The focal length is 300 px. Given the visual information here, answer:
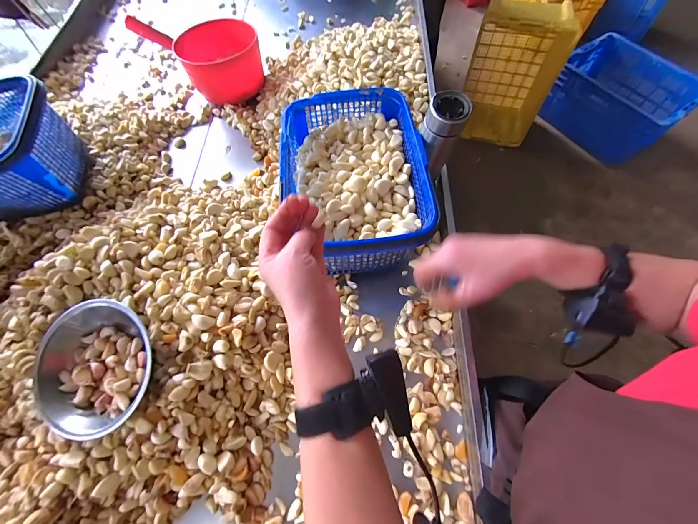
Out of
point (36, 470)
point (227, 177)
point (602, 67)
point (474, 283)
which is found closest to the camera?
point (474, 283)

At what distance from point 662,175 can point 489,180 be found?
2.280ft

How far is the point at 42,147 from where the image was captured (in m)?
0.583

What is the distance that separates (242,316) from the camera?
486 mm

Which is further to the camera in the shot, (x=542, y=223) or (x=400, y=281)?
(x=542, y=223)

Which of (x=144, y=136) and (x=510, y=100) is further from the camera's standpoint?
(x=510, y=100)

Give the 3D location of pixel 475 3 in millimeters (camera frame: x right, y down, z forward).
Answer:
(706, -1438, 1658)

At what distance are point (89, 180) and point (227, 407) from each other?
2.023 ft

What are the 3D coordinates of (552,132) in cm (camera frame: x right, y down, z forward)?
(100.4, -63.6, 146.6)

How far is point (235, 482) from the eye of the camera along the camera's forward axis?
1.438 feet

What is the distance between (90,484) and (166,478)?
0.352 ft

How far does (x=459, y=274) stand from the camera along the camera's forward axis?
32.2cm

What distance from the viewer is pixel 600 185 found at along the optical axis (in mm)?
1384

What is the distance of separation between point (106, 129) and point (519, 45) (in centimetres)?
158.4

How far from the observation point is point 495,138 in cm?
148.5

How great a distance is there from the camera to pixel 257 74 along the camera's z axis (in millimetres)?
772

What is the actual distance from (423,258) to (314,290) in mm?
369

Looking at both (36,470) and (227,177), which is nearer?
(36,470)

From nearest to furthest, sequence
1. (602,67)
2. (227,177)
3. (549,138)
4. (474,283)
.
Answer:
(474,283), (227,177), (602,67), (549,138)

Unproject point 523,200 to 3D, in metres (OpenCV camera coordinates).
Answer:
(0.883, -0.313, 1.505)

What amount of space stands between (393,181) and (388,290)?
0.680 feet

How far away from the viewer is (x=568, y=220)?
138.1 centimetres

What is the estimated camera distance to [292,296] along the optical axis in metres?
0.260
